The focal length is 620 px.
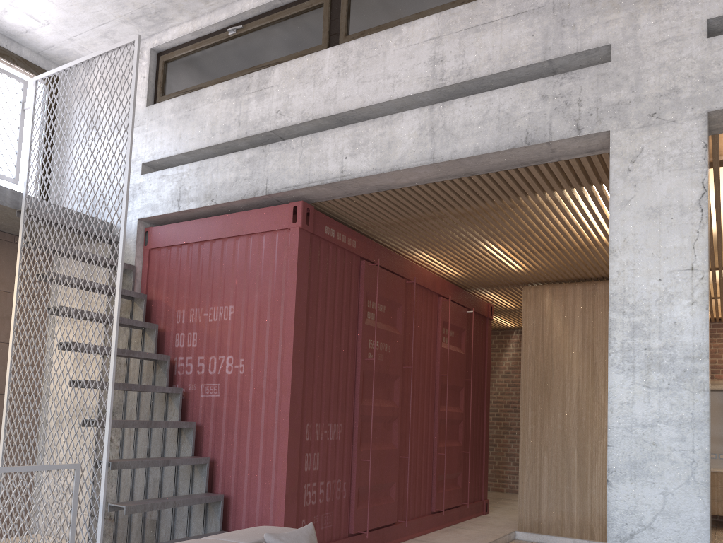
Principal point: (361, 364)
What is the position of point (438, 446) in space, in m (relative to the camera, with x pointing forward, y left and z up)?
(7.51, -0.93, -0.99)

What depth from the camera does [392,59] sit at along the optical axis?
15.4 ft

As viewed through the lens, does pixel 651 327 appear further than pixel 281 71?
No

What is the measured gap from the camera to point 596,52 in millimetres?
3966

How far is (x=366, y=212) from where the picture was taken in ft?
18.2

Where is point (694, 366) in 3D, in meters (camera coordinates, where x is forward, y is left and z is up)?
(3.46, -1.86, -0.01)

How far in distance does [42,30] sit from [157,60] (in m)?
1.15

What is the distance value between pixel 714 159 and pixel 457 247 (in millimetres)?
2781

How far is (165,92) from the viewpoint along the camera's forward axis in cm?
614

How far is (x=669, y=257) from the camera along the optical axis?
3580mm

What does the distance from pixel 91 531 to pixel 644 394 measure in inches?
198

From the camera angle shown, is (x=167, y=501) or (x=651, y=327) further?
(x=167, y=501)

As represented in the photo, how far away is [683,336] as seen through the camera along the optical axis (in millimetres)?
3505

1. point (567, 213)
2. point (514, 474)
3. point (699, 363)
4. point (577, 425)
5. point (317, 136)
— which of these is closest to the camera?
point (699, 363)

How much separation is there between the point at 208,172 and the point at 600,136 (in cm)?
335

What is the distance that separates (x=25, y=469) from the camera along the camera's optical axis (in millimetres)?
4156

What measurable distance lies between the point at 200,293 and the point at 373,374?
1770 mm

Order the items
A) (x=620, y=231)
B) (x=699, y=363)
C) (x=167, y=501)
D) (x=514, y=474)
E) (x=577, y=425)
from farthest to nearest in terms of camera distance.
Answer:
(x=514, y=474) > (x=577, y=425) > (x=167, y=501) > (x=620, y=231) > (x=699, y=363)

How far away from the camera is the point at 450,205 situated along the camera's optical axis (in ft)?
17.4

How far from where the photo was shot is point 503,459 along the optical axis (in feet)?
39.2

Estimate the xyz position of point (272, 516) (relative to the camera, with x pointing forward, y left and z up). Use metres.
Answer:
(5.02, 0.72, -1.23)

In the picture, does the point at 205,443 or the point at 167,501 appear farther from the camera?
the point at 205,443

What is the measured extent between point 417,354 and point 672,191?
3811 mm
